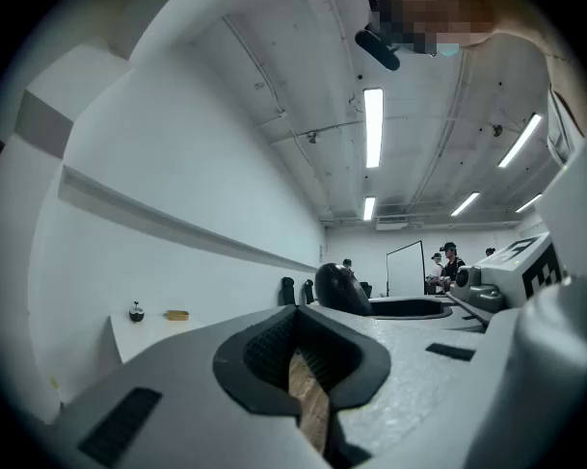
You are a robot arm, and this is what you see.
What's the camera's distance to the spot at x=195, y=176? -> That's 102.1 centimeters.
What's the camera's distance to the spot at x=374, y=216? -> That's 392.5 centimeters.
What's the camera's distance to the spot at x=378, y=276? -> That's 411.3 centimeters.
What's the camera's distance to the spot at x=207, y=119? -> That's 106.6 centimeters.
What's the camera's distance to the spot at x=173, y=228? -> That's 98.6 centimeters.
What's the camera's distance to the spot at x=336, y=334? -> That's 6.6 centimeters.
